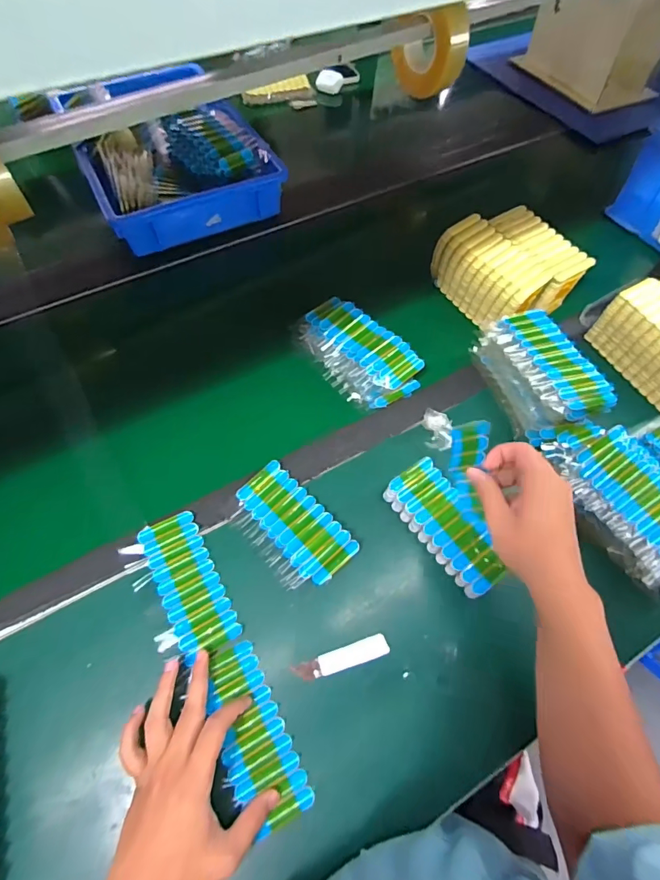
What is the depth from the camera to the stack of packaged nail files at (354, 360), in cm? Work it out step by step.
Edges: (316, 307), (407, 397)
Physical size across the view ≈ 17.9 cm
Size in the image = √((407 − 316)² + (397 − 307)²) = 128 px
Focal length ≈ 440 px
Distance = focal length × physical size ÷ size in the image = 440 × 17.9 ÷ 128 = 61.5 cm
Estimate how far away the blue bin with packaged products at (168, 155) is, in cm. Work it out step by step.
Edges: (94, 196), (269, 144)
Physical size across the view ≈ 32.3 cm
Size in the image = √((269 − 94)² + (196 − 144)²) = 183 px
Distance = focal length × physical size ÷ size in the image = 440 × 32.3 ÷ 183 = 77.7 cm
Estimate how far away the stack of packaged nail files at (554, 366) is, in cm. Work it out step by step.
Edges: (506, 317), (573, 422)
Physical size across the view ≈ 16.4 cm
Size in the image = √((573 − 506)² + (422 − 317)²) = 125 px
Distance = focal length × physical size ÷ size in the image = 440 × 16.4 ÷ 125 = 57.7 cm
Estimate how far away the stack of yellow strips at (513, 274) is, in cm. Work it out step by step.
Edges: (452, 226), (555, 311)
Physical size across the view ≈ 20.7 cm
Size in the image = √((555 − 452)² + (311 − 226)²) = 134 px
Distance = focal length × physical size ÷ size in the image = 440 × 20.7 ÷ 134 = 68.0 cm
